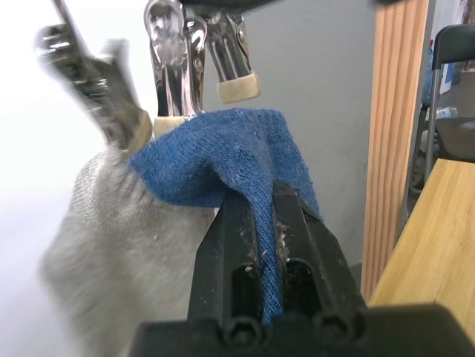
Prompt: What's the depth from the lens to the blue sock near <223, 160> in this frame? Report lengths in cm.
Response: 8.5 centimeters

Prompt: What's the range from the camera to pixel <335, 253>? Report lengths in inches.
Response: 2.7 inches

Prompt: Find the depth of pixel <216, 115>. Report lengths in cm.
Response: 10.3 centimeters

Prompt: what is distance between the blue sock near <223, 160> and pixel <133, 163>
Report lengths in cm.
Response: 3.7 centimeters

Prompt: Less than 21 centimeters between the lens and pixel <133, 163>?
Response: yes

